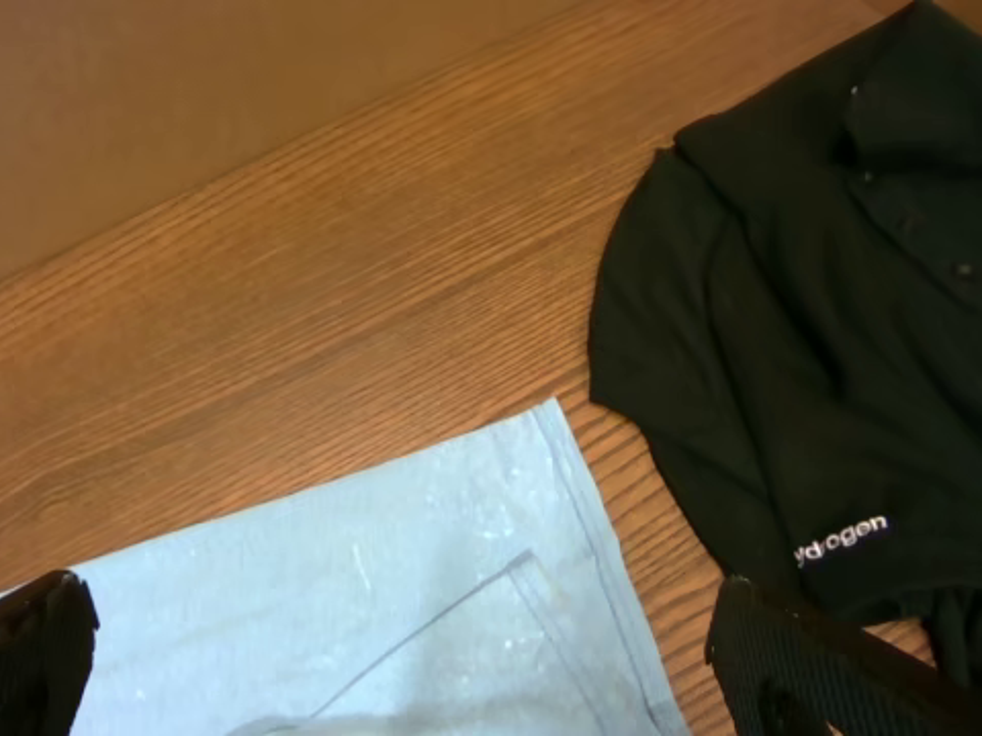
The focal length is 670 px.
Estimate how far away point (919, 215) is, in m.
0.38
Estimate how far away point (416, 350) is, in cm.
39.7
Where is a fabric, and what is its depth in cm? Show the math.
Position in the image: (404, 602)
Opposite edges: (73, 569), (622, 567)
Size in the image = sqrt((622 - 73)**2 + (569 - 567)**2) = 549 px
True size ~ 29.1 cm
Distance = focal length * true size / size in the image = 670 * 29.1 / 549 = 35.5 cm
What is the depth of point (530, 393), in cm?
37.8
